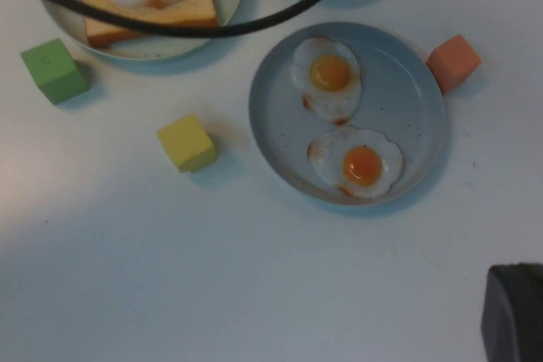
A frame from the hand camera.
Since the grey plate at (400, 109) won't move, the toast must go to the right in the image to meet it.
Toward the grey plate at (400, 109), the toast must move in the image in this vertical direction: down.
